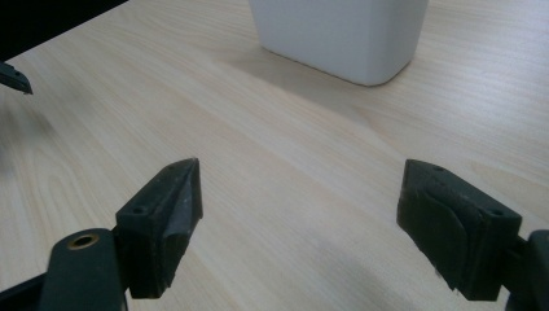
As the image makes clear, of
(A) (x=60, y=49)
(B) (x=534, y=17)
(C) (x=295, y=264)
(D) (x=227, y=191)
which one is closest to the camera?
(C) (x=295, y=264)

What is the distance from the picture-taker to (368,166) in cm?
17.9

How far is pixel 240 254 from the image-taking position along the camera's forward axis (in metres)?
0.159

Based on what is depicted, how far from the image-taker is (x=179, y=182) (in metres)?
0.081

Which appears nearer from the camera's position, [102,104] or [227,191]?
[227,191]

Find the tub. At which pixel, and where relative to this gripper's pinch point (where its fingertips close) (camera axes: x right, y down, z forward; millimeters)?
(339, 34), offset (39, -96, 89)

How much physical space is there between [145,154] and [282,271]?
0.471ft

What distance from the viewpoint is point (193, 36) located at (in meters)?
0.330

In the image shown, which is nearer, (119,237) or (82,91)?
(119,237)

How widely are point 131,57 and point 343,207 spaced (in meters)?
0.300

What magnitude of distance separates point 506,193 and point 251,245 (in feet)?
0.472

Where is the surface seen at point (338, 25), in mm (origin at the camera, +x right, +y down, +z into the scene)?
(46, -92, 196)

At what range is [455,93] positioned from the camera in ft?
0.668

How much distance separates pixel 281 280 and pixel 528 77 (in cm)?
22.4

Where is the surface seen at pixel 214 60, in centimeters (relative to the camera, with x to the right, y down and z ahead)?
(-6.1, -9.9, 29.0)

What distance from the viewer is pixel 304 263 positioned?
5.89 inches

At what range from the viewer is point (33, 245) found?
7.44 inches

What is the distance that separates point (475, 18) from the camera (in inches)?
10.05
